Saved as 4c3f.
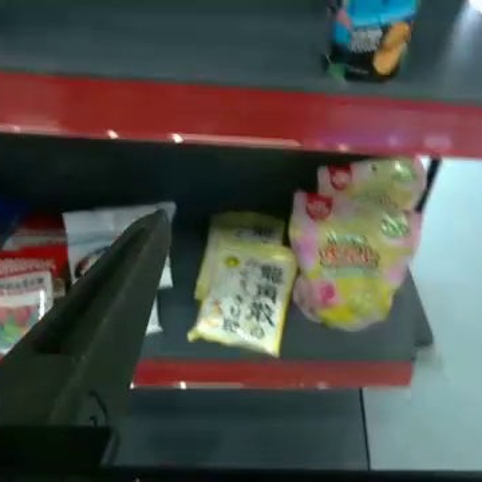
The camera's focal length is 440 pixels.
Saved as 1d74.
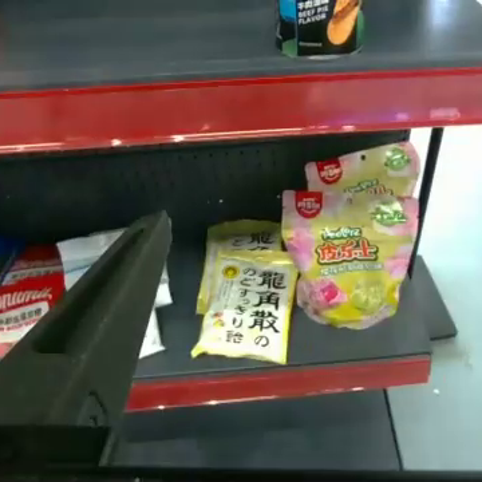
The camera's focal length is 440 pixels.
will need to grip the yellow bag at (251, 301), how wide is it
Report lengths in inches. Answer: 4.6
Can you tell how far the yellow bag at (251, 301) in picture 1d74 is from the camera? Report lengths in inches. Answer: 25.3
